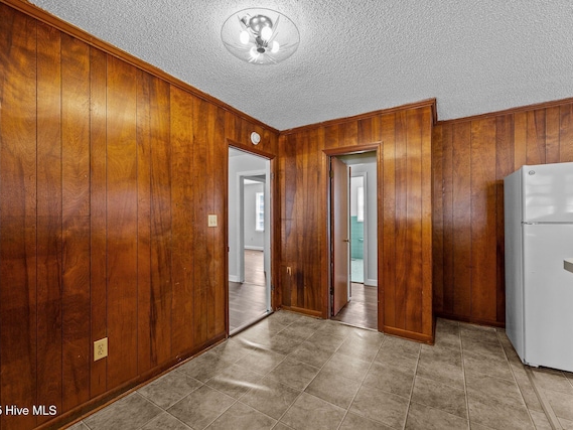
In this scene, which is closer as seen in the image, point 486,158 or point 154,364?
point 154,364

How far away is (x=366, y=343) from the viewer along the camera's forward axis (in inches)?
103

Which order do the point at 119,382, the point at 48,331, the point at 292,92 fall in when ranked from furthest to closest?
the point at 292,92 → the point at 119,382 → the point at 48,331

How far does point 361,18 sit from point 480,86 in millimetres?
1561

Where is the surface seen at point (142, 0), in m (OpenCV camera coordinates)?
(-0.78, -1.17, 1.42)

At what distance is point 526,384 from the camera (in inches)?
78.1

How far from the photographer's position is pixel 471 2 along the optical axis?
142cm

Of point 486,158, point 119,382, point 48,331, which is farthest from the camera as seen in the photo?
point 486,158

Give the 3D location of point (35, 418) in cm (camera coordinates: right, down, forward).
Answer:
(-142, 116, 148)

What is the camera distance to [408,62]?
1.98 metres

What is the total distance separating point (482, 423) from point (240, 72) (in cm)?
298

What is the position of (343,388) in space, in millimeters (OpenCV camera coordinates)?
(434, 1304, 1959)

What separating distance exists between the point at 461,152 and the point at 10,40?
4.04m

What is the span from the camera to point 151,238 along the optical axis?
2.07m

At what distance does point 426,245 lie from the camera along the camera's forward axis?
8.73 ft

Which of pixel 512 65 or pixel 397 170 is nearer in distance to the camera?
pixel 512 65

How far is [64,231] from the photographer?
1.60 m

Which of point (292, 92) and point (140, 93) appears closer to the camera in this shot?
point (140, 93)

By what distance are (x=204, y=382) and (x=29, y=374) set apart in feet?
3.51

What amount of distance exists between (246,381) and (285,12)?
100 inches

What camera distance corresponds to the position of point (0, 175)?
1.37 meters

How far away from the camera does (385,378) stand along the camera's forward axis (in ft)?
6.82

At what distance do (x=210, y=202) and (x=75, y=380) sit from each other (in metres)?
1.62
